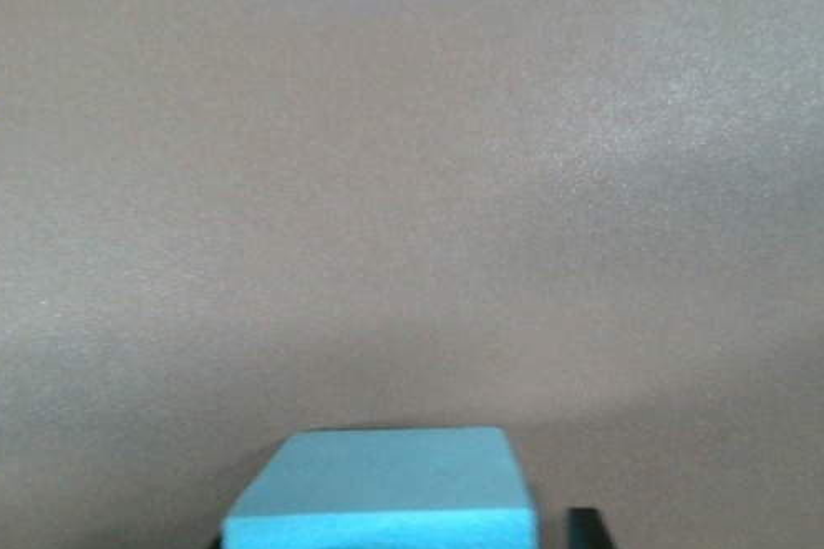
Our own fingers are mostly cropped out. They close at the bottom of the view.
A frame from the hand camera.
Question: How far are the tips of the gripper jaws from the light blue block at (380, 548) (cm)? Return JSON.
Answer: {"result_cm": 4.4}

